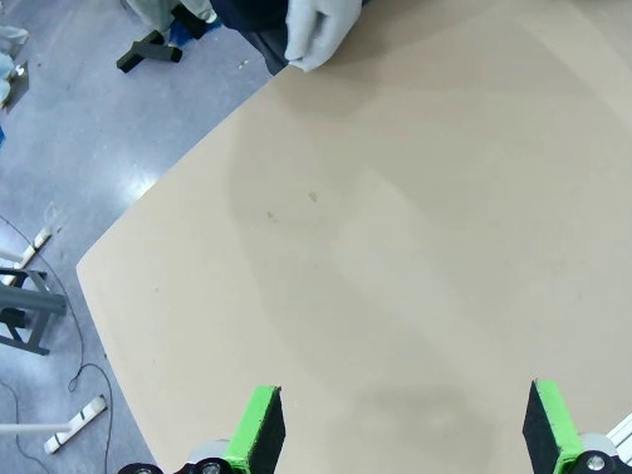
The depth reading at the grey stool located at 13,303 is 1653 millimetres.
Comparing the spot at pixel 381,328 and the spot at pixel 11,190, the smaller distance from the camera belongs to the spot at pixel 381,328.
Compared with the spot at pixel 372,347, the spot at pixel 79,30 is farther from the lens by 2049 millimetres.
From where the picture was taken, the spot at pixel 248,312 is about 524 millimetres away.
